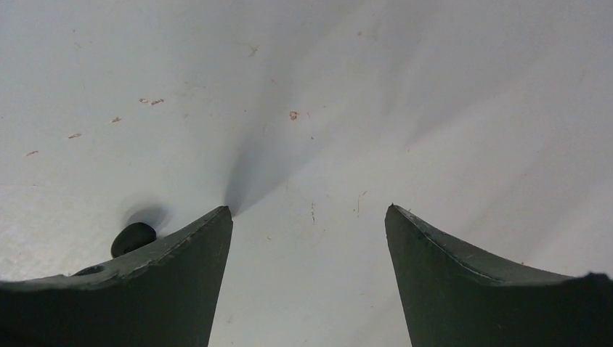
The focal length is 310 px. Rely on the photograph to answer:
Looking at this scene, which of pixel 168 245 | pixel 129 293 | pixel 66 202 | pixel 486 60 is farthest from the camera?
pixel 486 60

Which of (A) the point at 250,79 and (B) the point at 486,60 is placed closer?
(A) the point at 250,79

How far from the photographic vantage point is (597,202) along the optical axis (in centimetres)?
29.8

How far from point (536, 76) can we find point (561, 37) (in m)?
0.025

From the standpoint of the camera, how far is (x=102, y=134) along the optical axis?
11.8 centimetres

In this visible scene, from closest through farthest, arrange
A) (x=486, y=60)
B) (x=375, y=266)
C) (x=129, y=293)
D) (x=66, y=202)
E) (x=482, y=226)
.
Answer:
(x=129, y=293)
(x=66, y=202)
(x=486, y=60)
(x=375, y=266)
(x=482, y=226)

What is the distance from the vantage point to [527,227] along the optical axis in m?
0.269

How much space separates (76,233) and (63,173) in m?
0.028

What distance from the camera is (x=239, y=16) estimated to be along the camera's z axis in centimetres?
11.8

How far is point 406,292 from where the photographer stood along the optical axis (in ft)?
0.386

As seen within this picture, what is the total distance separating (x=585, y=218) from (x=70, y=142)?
0.415 meters

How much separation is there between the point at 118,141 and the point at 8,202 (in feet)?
0.145

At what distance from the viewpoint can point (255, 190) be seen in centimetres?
15.2

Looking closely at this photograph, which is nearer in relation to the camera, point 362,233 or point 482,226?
point 362,233

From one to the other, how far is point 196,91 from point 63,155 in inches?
2.13

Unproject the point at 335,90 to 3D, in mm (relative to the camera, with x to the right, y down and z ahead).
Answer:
(13, -39, 146)

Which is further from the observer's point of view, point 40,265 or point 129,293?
point 40,265

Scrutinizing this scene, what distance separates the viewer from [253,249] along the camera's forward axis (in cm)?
16.7

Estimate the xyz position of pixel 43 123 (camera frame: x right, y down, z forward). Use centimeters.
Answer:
(-9.2, -1.7, 10.9)

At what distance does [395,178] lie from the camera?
0.184 metres

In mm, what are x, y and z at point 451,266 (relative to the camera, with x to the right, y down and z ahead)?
(38, 24, 81)

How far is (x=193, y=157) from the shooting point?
13.4 cm

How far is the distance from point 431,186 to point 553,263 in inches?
9.19
